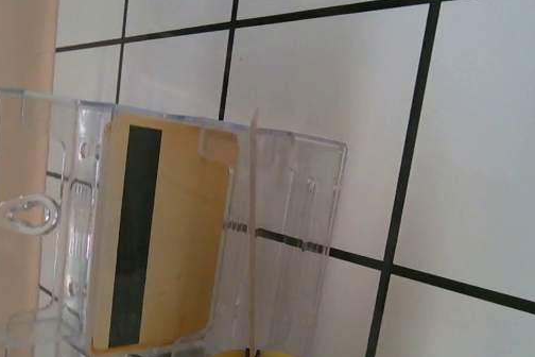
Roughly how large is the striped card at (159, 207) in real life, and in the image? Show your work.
Real span ≈ 9.2 cm
Edge pixels: (135, 351), (174, 121)
Span in pixels = √((174 − 135)² + (351 − 121)²) = 233 px
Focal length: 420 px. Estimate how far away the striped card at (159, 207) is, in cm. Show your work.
Distance = focal length × real span ÷ span in pixels = 420 × 9.2 ÷ 233 = 16.6 cm
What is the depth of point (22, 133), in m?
0.352
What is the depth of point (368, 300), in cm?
16.7
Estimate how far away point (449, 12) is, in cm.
14.5
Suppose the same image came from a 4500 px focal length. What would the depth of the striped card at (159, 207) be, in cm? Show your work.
Distance = focal length × real span ÷ span in pixels = 4500 × 9.2 ÷ 233 = 177.7 cm
